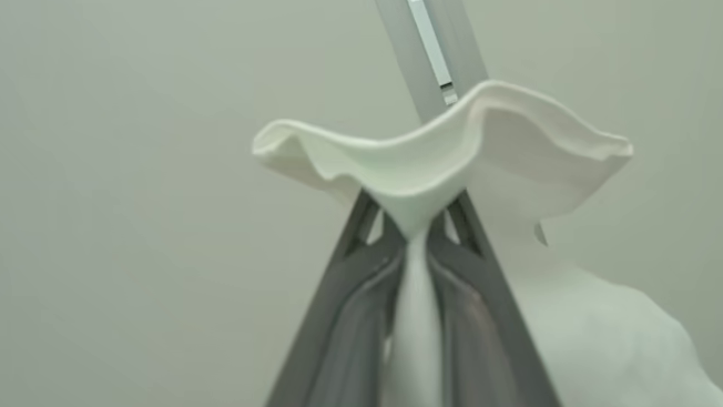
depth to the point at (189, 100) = 21.0 inches
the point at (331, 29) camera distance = 21.3 inches
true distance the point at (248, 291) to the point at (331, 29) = 10.8 inches
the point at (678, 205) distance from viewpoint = 23.1 inches
